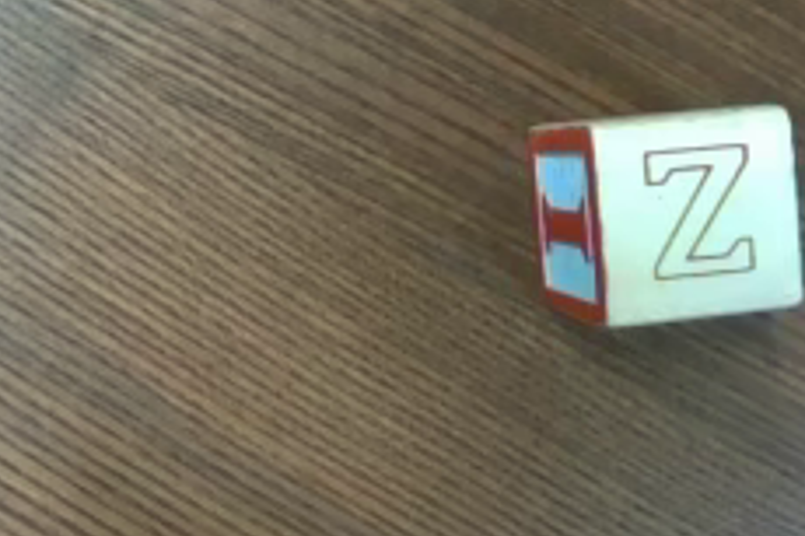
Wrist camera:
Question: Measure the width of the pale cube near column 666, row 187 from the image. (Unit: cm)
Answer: 3.7 centimetres.

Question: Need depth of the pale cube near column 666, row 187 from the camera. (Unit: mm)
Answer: 163 millimetres.

